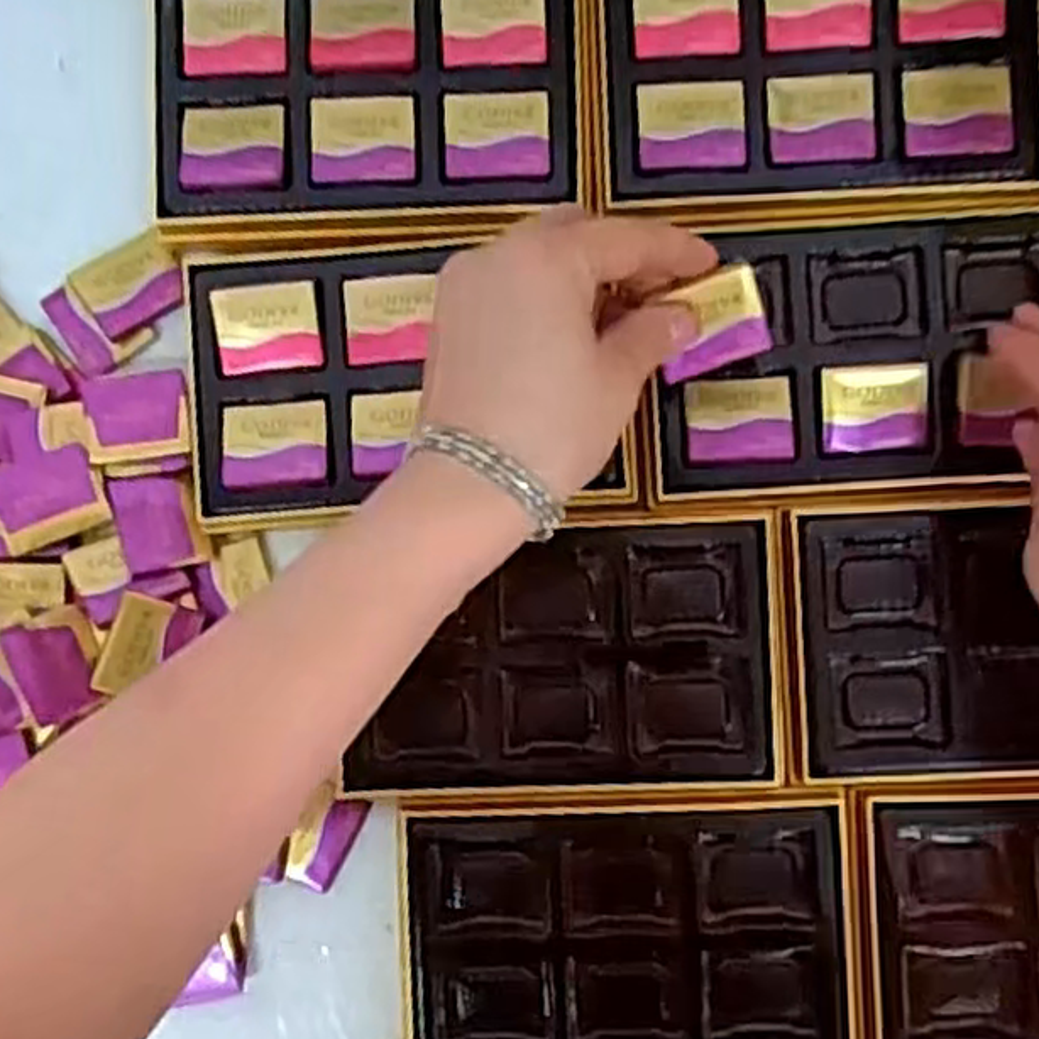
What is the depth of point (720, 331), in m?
0.401
